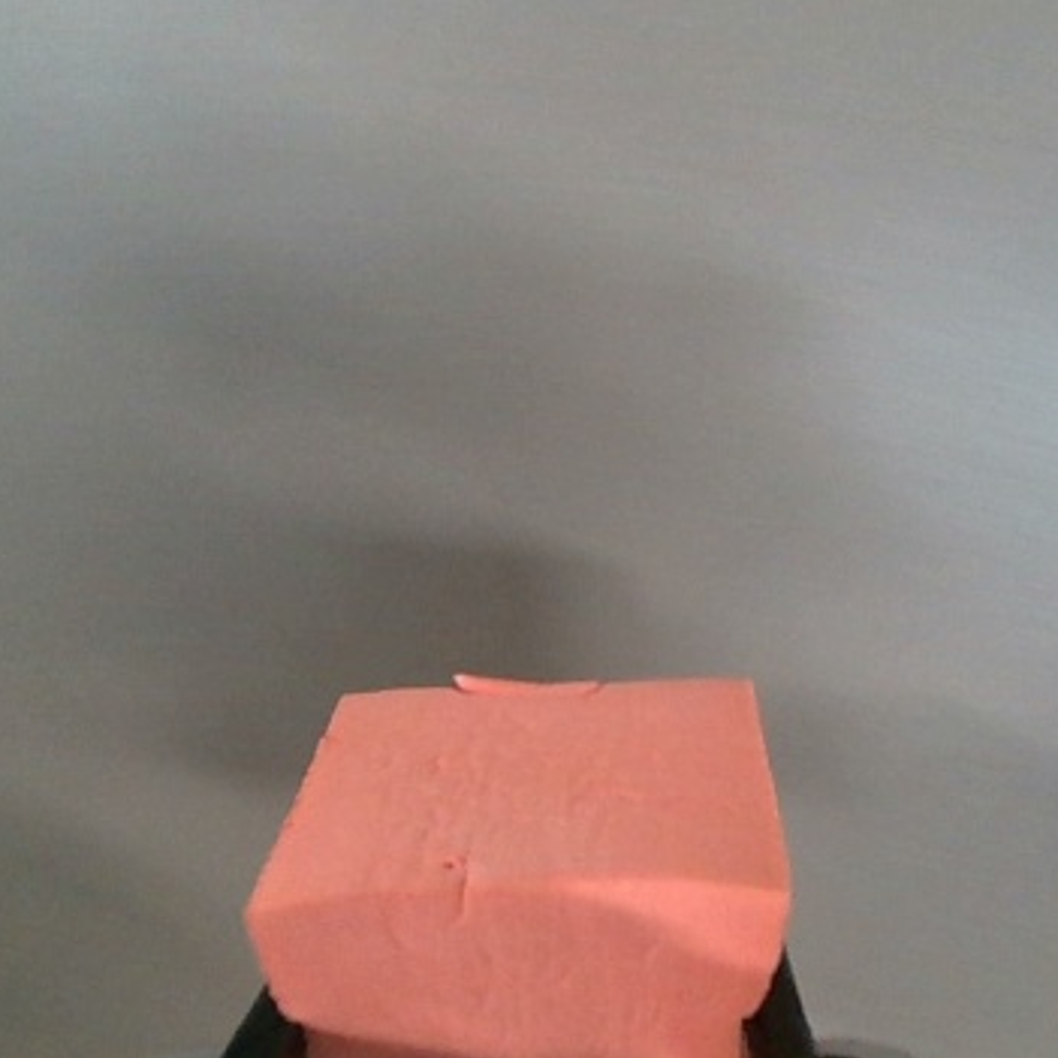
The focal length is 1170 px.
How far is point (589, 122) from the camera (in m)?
0.237
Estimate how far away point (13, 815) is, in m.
0.279
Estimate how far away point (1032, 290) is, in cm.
23.4
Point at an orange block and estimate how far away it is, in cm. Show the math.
Location: (519, 914)
Edges: (269, 978), (770, 978)
Size in pixels = 770 - 269 = 501 px
Physical size ≈ 5.3 cm
Distance from the camera = focal length · physical size / size in pixels = 1170 · 5.3 / 501 = 12.4 cm
